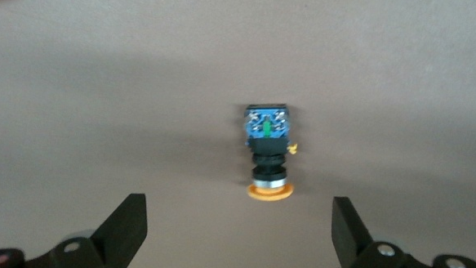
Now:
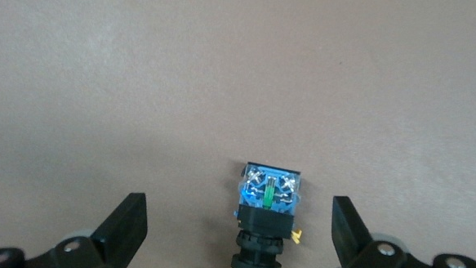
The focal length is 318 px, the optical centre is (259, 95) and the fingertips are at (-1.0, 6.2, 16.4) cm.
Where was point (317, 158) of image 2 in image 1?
[299, 88]
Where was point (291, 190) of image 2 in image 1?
[282, 120]
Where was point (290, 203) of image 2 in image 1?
[283, 129]
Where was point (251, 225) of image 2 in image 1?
[259, 150]
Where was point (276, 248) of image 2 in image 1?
[280, 160]
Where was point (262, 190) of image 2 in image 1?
[261, 125]
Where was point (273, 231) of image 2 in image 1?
[275, 151]
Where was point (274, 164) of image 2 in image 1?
[267, 101]
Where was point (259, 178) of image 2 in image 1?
[257, 117]
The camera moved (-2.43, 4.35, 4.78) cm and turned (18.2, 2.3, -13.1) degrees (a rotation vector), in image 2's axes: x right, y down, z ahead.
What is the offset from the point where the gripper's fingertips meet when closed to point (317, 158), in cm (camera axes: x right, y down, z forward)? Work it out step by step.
Match in image 1: (299, 88)
Lens distortion: small
Without the rotation = (299, 88) rotated by (-18.2, -2.3, 13.1) degrees = (276, 199)
Parallax in x = 276 - 317 = -41 px
Pixels from centre = 276 - 259 = 17 px
Depth = (focal length · move right - pixels from centre · move ahead) / parallax = (318 · (-2.43) - 17 · 4.78) / (-41) = (-772.74 - 81.26) / (-41) = -854 / (-41) = 20.8 cm
Right of the camera = (x - centre x) · depth / focal length = (317 - 259) · 20.8 / 318 = 3.8 cm
Down from the camera = (y - centre y) · depth / focal length = (158 - 95) · 20.8 / 318 = 4.1 cm
From the fingertips = (right, down, depth) - fingertips = (3.8, 4.1, 20.8) - (-1.0, 6.2, 16.4) = (4.8, -2.1, 4.4) cm
Is that point where the fingertips would close? no
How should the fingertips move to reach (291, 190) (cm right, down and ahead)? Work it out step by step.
Match in image 1: (282, 120)
Lens distortion: small
Without the rotation = (282, 120) rotated by (-18.2, -2.3, 13.1) degrees = (252, 231)
Parallax in y = 231 - 190 = 41 px
Pixels from centre = 231 - 95 = 136 px
Depth = (focal length · move down - pixels from centre · move ahead) / parallax = (318 · 4.35 - 136 · 4.78) / 41 = (1383.3 - 650.08) / 41 = 733.22 / 41 = 17.9 cm
Right of the camera = (x - centre x) · depth / focal length = (291 - 259) · 17.9 / 318 = 1.8 cm
Down from the camera = (y - centre y) · depth / focal length = (190 - 95) · 17.9 / 318 = 5.3 cm
From the fingertips = (right, down, depth) - fingertips = (1.8, 5.3, 17.9) - (-1.0, 6.2, 16.4) = (2.8, -0.9, 1.5) cm
Is that point where the fingertips would close? maybe
